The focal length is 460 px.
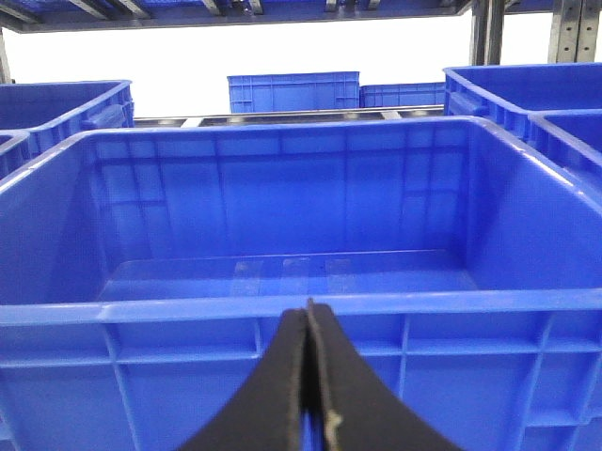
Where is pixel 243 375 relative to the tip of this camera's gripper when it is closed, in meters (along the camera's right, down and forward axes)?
(-0.030, 0.047, 0.111)

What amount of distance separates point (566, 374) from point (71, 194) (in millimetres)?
427

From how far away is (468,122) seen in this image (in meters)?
0.482

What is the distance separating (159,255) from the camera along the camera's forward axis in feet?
1.813

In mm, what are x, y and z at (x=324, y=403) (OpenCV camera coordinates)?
(4, 30, 74)

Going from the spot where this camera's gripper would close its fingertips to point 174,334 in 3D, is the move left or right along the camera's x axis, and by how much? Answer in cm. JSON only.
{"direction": "left", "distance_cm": 6.0}

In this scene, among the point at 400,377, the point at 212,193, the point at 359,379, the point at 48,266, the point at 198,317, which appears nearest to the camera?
the point at 359,379

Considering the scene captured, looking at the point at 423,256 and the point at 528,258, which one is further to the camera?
the point at 423,256

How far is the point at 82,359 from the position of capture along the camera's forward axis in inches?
8.66

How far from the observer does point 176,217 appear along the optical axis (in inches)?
20.91

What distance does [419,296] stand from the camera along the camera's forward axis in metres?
0.210

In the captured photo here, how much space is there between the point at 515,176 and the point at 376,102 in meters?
1.545

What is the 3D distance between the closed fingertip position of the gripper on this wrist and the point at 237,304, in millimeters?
99

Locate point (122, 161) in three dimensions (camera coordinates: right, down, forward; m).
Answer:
(-0.190, -0.058, 0.503)

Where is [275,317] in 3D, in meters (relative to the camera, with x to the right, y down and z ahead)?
(-0.010, 0.046, 0.209)

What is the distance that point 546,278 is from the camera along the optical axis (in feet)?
1.138

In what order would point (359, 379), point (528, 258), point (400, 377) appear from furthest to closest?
point (528, 258), point (400, 377), point (359, 379)

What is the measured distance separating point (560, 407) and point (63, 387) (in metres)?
0.248

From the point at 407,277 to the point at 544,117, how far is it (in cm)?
21.6

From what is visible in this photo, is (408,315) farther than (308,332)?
Yes

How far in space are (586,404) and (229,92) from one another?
1455 mm

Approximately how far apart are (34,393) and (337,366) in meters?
0.212

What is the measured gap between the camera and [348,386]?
0.077 metres

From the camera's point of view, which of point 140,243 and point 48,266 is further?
point 140,243

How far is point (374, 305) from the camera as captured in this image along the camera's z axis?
0.207 m

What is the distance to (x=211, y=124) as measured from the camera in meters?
1.154

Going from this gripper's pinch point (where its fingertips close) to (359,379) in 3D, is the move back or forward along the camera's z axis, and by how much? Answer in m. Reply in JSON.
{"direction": "back", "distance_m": 0.037}
